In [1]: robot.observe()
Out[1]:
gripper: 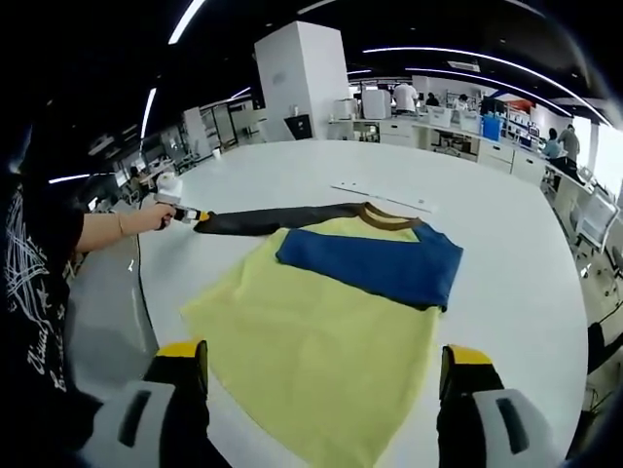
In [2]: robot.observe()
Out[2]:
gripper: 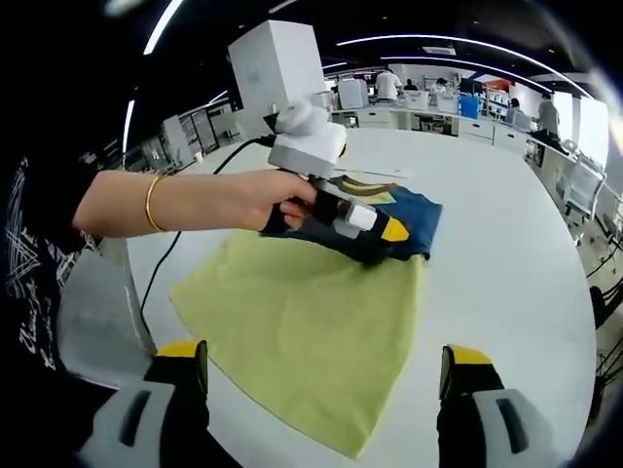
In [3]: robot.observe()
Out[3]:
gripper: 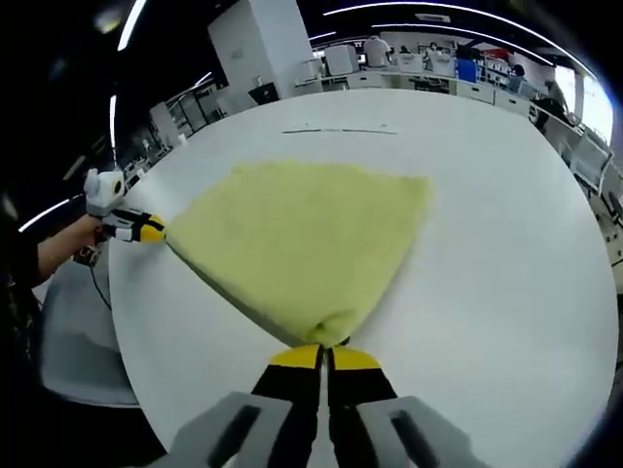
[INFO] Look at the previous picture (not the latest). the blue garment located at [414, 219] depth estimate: 12 in
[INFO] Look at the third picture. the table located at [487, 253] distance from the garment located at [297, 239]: 7 in
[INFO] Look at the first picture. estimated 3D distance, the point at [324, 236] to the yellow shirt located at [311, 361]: 9 in
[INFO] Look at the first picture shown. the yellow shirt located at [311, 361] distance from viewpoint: 9 in
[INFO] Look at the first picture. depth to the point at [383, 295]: 11 in
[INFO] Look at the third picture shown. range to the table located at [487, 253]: 5 in
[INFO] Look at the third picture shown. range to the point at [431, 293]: 5 in
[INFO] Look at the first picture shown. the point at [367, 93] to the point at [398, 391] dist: 103 in
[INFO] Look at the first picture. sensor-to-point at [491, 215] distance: 15 in
